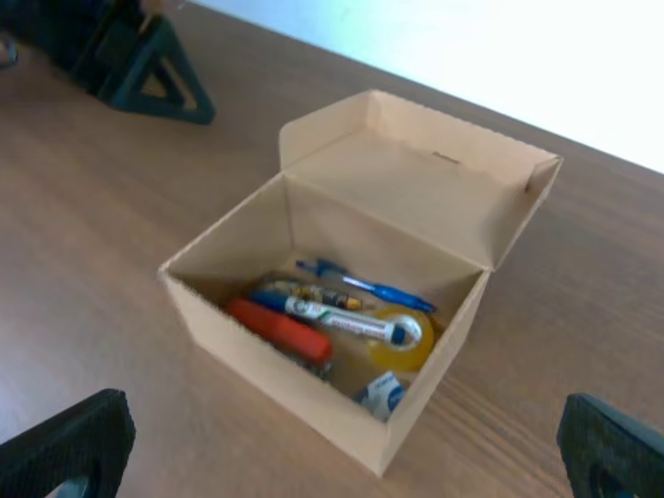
[request] Which is the closer of the two, the spot at pixel (300, 259) or the spot at pixel (170, 40)? Use a full sentence.
[reply] Of the spot at pixel (300, 259) and the spot at pixel (170, 40), the camera is closer to the spot at pixel (170, 40).
[request] Which is the closer of the two, the spot at pixel (168, 396) or the spot at pixel (311, 410)? Use a full sentence.
[reply] Of the spot at pixel (168, 396) and the spot at pixel (311, 410), the camera is closer to the spot at pixel (311, 410).
[request] Need depth of the spot at pixel (574, 342) from the camera. A rough figure will do. Use a full sentence.
[reply] Measured from the camera, the spot at pixel (574, 342) is 377 mm away.
[request] What depth does the camera see the spot at pixel (267, 453) at? A rough figure will do. Use a full sentence.
[reply] The depth at the spot at pixel (267, 453) is 330 mm.
[request] Estimate how far the spot at pixel (168, 396) lies from the spot at pixel (429, 334) in the physical scene. A rough figure will do. Use a full sentence.
[reply] Taking depth into account, the spot at pixel (429, 334) and the spot at pixel (168, 396) are 216 mm apart.
[request] Is the spot at pixel (429, 334) at less than 500 mm from the camera?
[reply] Yep
[request] What distance separates the spot at pixel (170, 40) from the spot at pixel (311, 410)? A rough figure will do. Reply in plain English.
[reply] Straight-line distance, the spot at pixel (170, 40) to the spot at pixel (311, 410): 263 mm.
